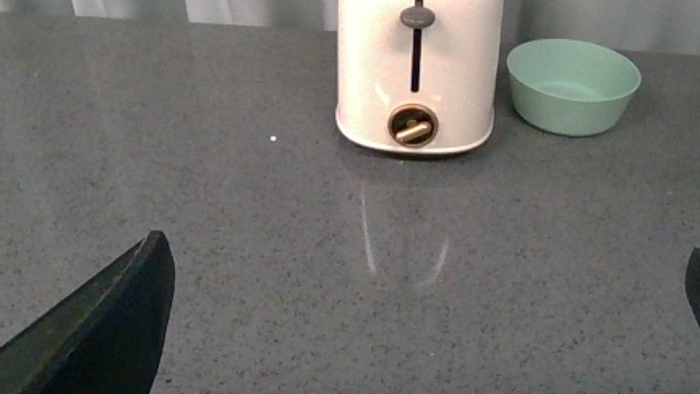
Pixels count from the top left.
<question>Fingertips: closer than 0.9 m to the cream toaster? (Y/N)</question>
<answer>Y.</answer>
